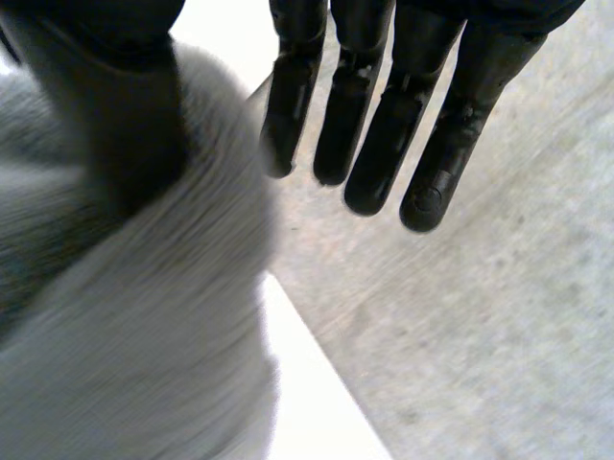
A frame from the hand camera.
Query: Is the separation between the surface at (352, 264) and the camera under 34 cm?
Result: no
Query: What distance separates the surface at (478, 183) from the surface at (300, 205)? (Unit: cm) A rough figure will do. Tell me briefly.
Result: The surface at (300, 205) lies at a distance from the surface at (478, 183) of about 36 cm.
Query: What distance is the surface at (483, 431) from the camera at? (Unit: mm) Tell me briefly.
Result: The surface at (483, 431) appears at a camera distance of 580 mm.
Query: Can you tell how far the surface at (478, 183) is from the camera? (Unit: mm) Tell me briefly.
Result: Relative to the camera, the surface at (478, 183) sits at a depth of 658 mm.
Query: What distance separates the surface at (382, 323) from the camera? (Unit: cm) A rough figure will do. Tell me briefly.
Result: Along the camera's viewing axis, the surface at (382, 323) is 69 cm out.
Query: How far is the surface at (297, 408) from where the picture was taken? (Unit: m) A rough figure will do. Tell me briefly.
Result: The camera sees the surface at (297, 408) at a depth of 0.58 m.
